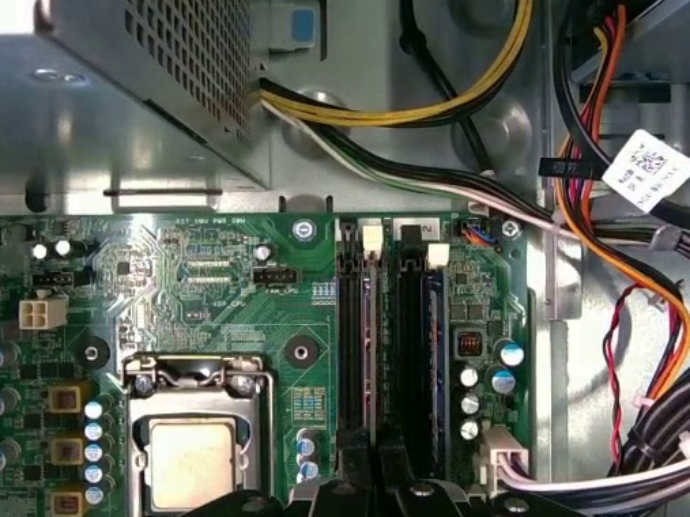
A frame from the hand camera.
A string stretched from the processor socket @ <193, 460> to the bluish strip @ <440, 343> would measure 3.7 in.
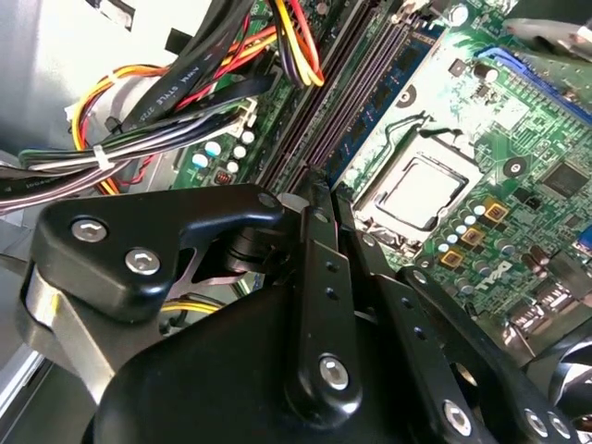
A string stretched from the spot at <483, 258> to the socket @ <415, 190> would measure 2.8 in.
